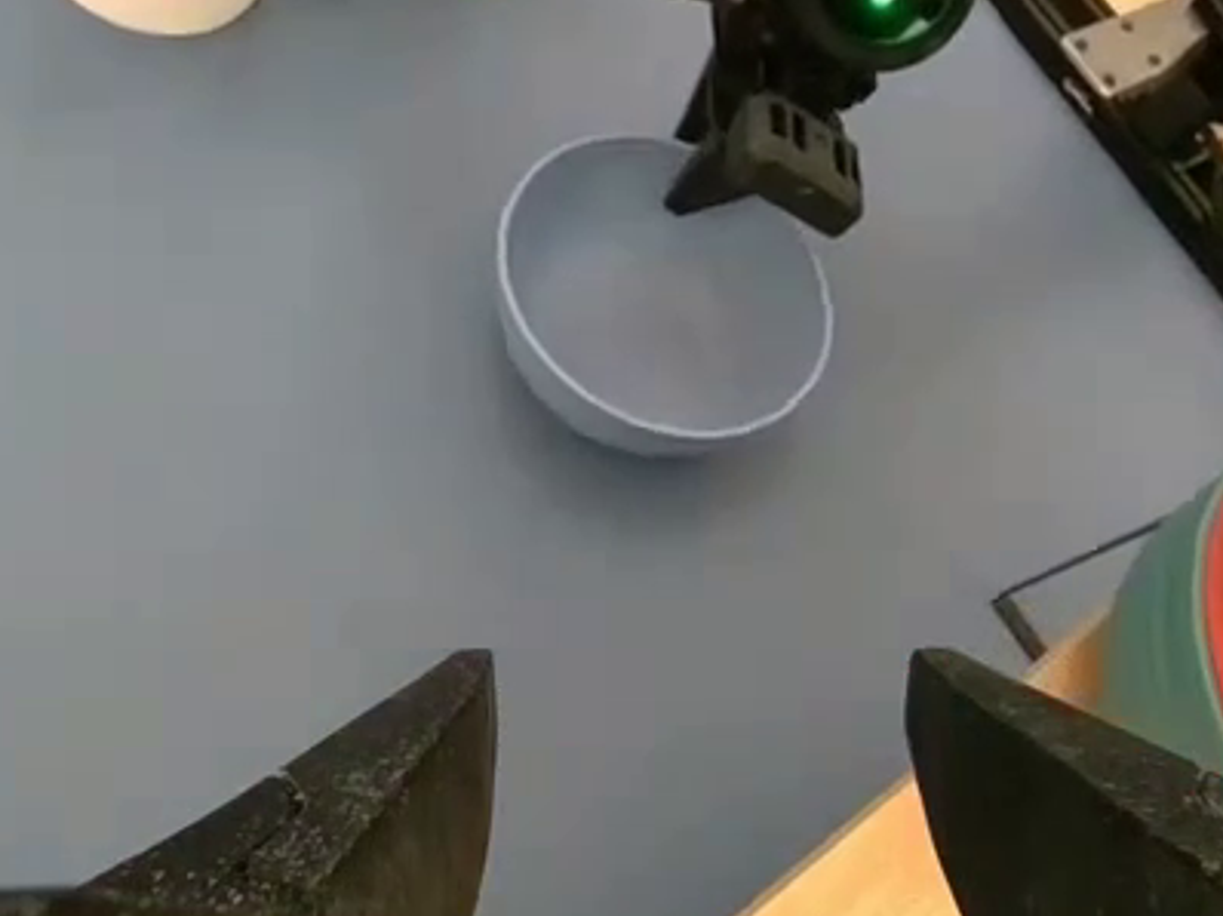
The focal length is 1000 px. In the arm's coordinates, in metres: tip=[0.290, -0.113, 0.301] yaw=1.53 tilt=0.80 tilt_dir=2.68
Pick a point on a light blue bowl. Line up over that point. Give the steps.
Light blue bowl: pixel (668, 327)
Where the gripper would land: (326, 846)
Gap right in the image ~ 0.141 m
Gap up in the image ~ 0.252 m
Image right, in the arm's axes = (cos(yaw), sin(yaw)) = (cos(1.53), sin(1.53)) = (0.041, 0.999)
Image up, in the arm's axes = (-sin(yaw), cos(yaw)) = (-0.999, 0.041)
Move = gap right * image right + gap up * image up = 0.141 * (0.041, 0.999) + 0.252 * (-0.999, 0.041) = (-0.246, 0.151) m
Target = tip + move = (0.290, -0.113) + (-0.246, 0.151) = (0.044, 0.038) m
Length of the move = sqrt((-0.246)**2 + 0.151**2) = 0.289 m
Lined up to begin with (within 0.02 m)? 0.289 >= 0.02, so no
